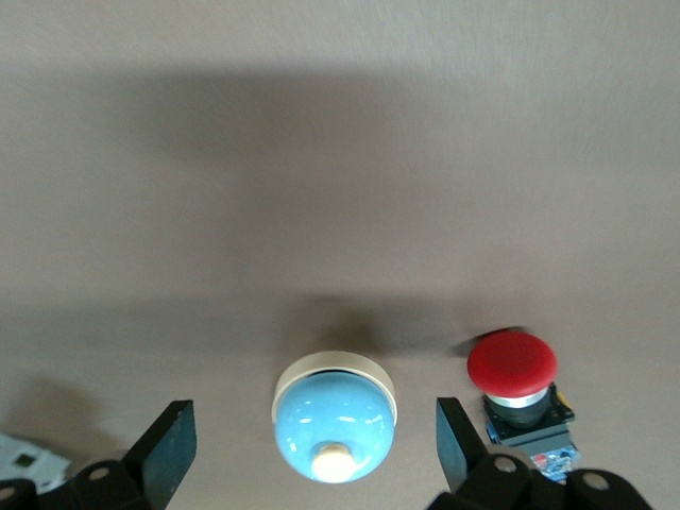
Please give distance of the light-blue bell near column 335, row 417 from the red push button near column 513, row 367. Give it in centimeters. 8.2 centimetres
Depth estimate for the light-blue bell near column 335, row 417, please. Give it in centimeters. 18.4 centimetres
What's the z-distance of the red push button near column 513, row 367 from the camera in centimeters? 17.9 centimetres
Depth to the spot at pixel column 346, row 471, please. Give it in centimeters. 18.6 centimetres
